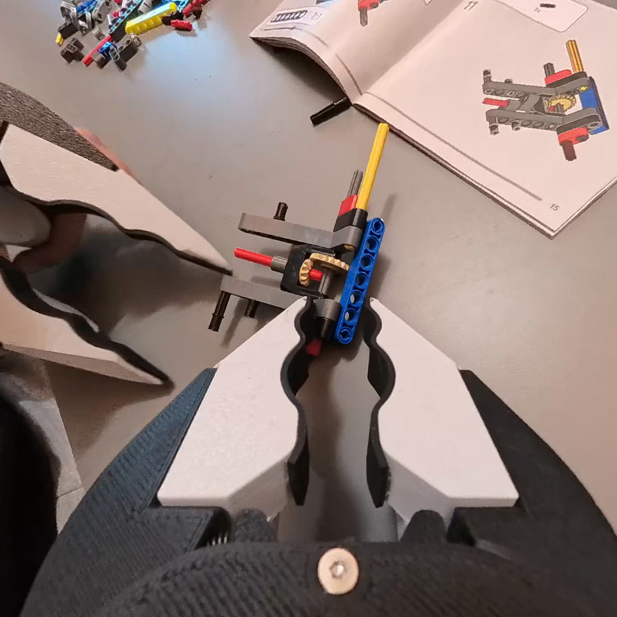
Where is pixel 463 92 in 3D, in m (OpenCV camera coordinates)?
(0.080, -0.109, 0.177)

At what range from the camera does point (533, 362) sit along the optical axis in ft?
0.40

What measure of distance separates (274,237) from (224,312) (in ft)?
0.17

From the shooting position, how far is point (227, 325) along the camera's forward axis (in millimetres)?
186

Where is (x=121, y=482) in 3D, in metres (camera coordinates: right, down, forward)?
(-0.035, 0.033, 0.066)

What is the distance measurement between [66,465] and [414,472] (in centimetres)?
30.1

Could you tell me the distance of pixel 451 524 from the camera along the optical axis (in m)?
0.06

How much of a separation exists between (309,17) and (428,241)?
0.16 metres

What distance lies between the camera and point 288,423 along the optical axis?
0.251 feet

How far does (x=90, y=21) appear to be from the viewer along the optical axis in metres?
0.39

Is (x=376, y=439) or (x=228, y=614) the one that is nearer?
(x=228, y=614)

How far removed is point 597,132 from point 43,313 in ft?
0.83

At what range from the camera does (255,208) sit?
210 millimetres

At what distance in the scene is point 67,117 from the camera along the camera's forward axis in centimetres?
34.5

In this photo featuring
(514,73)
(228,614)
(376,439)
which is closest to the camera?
(228,614)

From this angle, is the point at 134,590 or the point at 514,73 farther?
the point at 514,73

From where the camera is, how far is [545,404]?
115 millimetres

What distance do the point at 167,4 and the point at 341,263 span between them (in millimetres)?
331

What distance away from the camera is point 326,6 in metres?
0.21

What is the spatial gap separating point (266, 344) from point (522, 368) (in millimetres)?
96

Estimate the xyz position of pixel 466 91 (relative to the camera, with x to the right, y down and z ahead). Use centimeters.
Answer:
(8.1, -10.9, 17.6)

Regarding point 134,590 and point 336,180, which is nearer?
point 134,590

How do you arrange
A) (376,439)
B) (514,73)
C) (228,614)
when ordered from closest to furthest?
(228,614), (376,439), (514,73)
